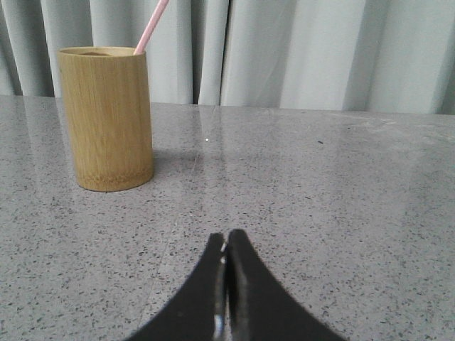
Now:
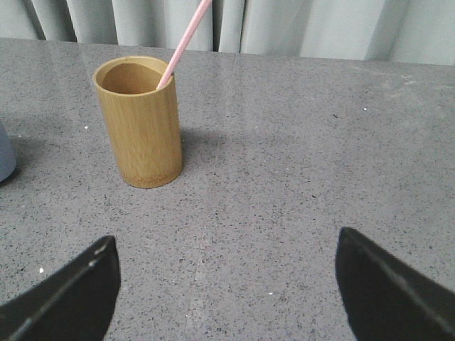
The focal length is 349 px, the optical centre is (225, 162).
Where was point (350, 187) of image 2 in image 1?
[348, 191]
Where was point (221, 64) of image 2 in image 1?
[200, 110]
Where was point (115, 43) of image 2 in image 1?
hidden
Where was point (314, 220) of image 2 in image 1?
[311, 216]
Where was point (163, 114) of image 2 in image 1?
[130, 86]
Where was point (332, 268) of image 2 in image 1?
[340, 259]
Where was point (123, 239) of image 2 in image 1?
[67, 235]
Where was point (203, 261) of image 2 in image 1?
[171, 254]
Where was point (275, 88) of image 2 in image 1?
[256, 125]
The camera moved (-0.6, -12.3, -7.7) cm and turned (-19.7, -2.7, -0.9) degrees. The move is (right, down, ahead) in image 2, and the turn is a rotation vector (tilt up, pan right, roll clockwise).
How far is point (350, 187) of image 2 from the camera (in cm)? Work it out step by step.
Match in image 1: (348, 191)
Lens distortion: small
Corrected for the turn = (348, 191) rotated by (19.7, 2.7, 0.9) degrees = (372, 70)
Shift in y = 70 - 187 = -117 px
Pixels from centre = 70 - 162 = -92 px
Depth = (focal length · move down - pixels from centre · move ahead) / shift = (349 · (-12.3) - (-92) · (-7.7)) / (-117) = (-4292.7 - 708.4) / (-117) = -5001.1 / (-117) = 42.7 cm
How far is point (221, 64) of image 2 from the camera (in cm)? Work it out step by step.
Match in image 1: (200, 110)
Lens distortion: small
Corrected for the turn = (200, 110) rotated by (19.7, 2.7, 0.9) degrees = (217, -25)
Shift in y = -25 - 64 = -89 px
Pixels from centre = -25 - 162 = -187 px
Depth = (focal length · move down - pixels from centre · move ahead) / shift = (349 · (-12.3) - (-187) · (-7.7)) / (-89) = (-4292.7 - 1439.9) / (-89) = -5732.6 / (-89) = 64.4 cm
